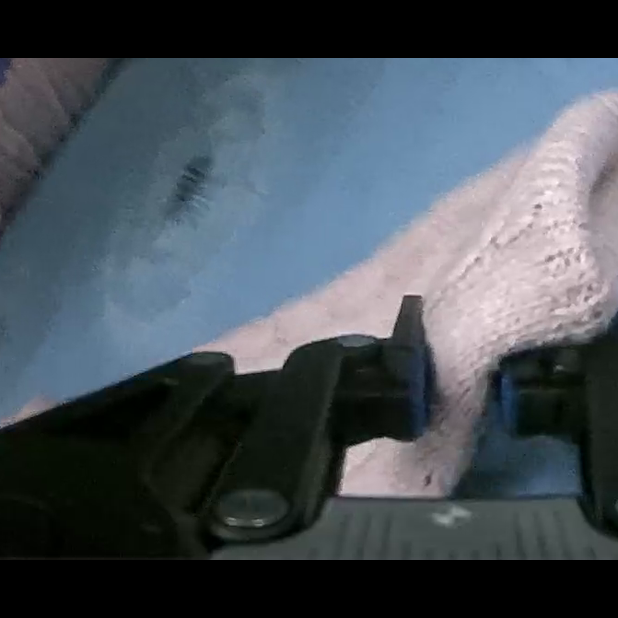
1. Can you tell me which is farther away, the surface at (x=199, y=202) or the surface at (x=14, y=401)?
surface at (x=14, y=401)
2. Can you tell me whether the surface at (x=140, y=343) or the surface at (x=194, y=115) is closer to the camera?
surface at (x=140, y=343)
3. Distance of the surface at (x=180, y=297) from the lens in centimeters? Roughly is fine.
32
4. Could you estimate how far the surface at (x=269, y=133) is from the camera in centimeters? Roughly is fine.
33
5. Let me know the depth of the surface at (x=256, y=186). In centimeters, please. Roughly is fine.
32
